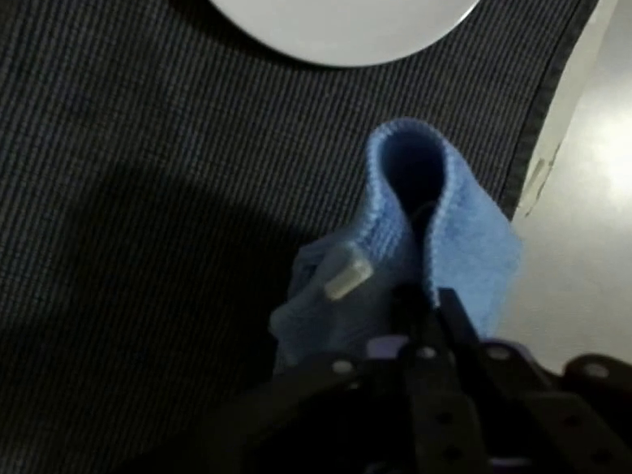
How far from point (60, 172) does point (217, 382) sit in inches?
4.08

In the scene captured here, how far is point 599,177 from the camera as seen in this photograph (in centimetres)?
27.7

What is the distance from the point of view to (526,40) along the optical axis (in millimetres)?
262

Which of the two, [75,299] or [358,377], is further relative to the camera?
[75,299]

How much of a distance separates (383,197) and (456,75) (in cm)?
12.2

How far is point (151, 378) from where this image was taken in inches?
9.51

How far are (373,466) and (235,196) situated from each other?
14.3 centimetres

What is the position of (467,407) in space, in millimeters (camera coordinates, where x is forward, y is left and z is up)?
(98, -25, -29)

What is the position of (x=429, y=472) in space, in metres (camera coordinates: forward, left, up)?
(0.082, -0.016, -0.033)

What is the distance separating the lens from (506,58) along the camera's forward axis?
0.260 metres

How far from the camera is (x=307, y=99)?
0.244 meters

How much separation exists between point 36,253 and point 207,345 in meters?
0.075

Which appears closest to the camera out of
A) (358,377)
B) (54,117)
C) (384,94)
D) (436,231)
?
(358,377)

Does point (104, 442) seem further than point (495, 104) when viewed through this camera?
No

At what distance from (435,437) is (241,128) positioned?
0.174 metres

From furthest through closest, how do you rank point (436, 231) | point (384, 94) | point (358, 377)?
1. point (384, 94)
2. point (436, 231)
3. point (358, 377)

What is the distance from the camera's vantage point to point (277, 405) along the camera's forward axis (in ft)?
0.345

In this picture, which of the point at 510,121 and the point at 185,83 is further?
the point at 510,121

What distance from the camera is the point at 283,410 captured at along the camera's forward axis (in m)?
0.104

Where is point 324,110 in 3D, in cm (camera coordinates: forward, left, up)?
(24.6, -0.3, 5.2)

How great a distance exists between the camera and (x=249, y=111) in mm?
241

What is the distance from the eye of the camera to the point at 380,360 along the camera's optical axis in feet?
0.429
